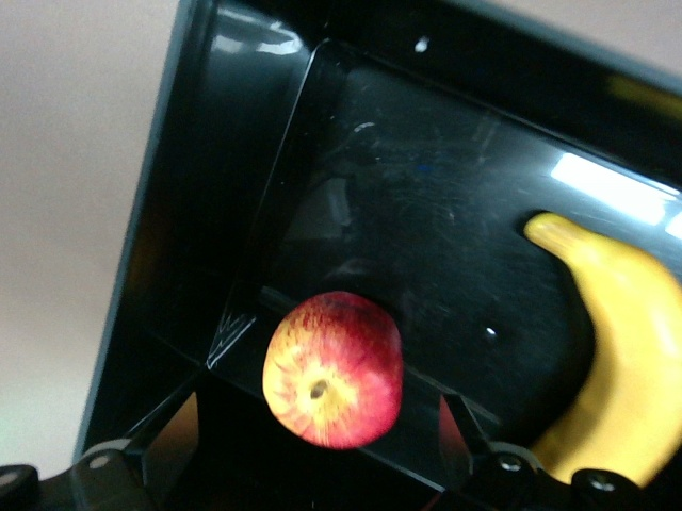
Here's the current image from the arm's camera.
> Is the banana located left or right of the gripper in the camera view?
right
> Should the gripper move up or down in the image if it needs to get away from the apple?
down
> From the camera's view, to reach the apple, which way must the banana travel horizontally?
left
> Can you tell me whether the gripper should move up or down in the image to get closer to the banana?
down
